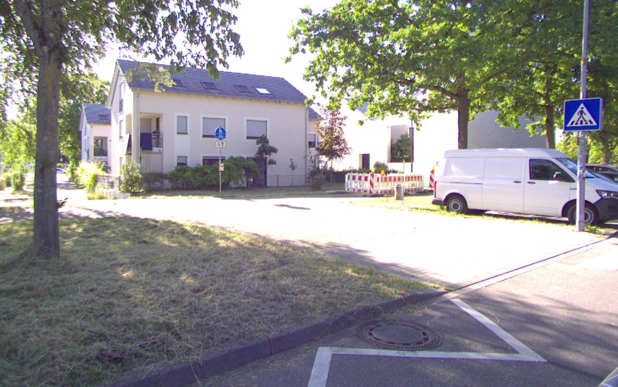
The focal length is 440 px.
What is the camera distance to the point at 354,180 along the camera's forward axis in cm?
2525

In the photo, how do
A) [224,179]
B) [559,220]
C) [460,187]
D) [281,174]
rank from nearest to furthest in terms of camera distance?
[559,220], [460,187], [224,179], [281,174]

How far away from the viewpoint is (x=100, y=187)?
31.2 meters

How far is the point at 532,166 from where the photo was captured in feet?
43.5

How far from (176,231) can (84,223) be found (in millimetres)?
2591

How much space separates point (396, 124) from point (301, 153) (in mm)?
24642

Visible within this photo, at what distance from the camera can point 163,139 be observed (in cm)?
3060

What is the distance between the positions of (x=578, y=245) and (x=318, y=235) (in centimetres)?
504

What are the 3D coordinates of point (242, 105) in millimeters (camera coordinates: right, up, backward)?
(-5288, 6618, -33866)

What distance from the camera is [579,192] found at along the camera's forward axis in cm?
1238

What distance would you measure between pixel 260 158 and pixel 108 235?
25.5 m

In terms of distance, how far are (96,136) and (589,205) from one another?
2159 inches

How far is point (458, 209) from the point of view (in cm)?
1452

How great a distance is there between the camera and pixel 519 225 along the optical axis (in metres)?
11.7

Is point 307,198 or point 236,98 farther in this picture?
point 236,98

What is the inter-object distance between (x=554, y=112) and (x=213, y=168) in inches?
854

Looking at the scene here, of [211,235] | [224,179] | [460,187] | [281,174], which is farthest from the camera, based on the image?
[281,174]

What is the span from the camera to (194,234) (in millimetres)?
8565

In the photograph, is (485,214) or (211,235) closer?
(211,235)

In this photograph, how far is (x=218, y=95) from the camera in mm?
32606

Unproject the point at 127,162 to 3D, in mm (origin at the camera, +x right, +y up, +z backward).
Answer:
(-13652, 2225, -31733)

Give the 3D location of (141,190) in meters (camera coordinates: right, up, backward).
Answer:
(-10.96, 0.15, -27.66)

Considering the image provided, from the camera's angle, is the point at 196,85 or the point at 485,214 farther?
the point at 196,85
